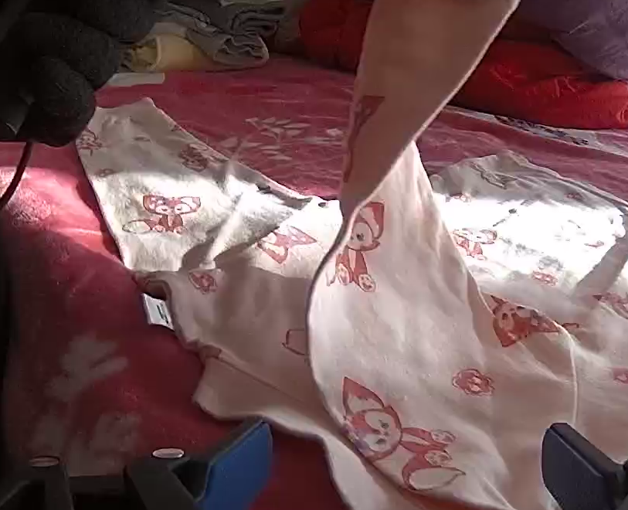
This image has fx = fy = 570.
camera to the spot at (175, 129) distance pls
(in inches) Roughly 18.1 in from the viewpoint.
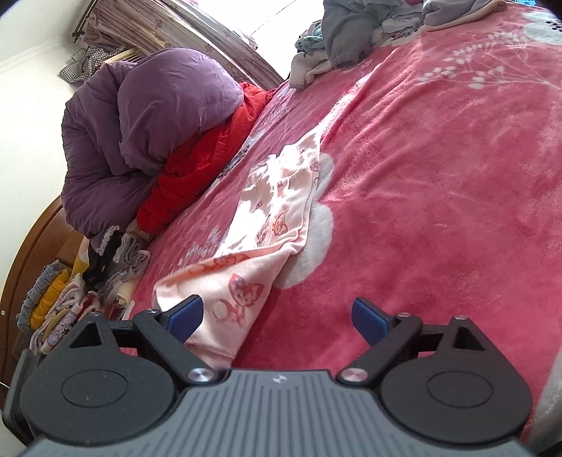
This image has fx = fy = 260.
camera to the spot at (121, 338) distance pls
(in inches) Roughly 3.1 in from the viewpoint.
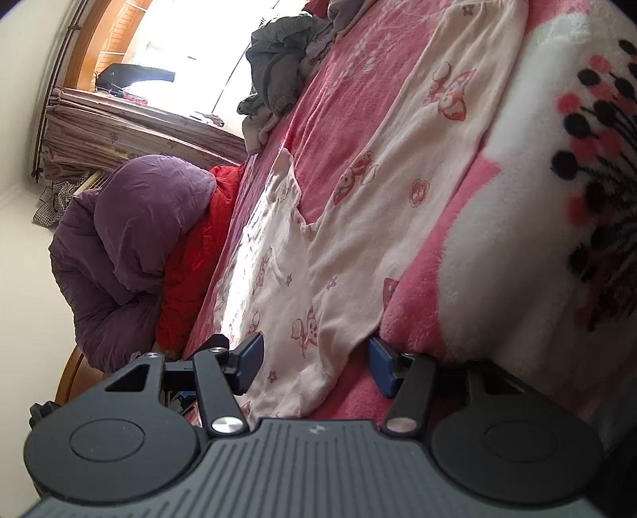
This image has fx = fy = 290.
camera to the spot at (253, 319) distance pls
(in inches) Roughly 12.4 in from the viewpoint.
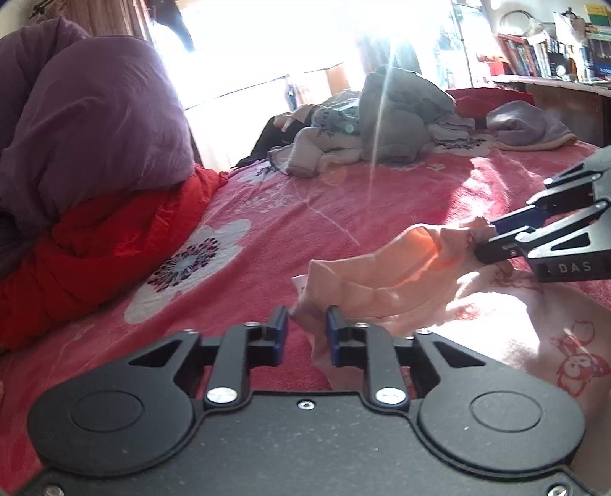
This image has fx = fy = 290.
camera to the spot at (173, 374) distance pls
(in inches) Roughly 2.5 in from the viewpoint.
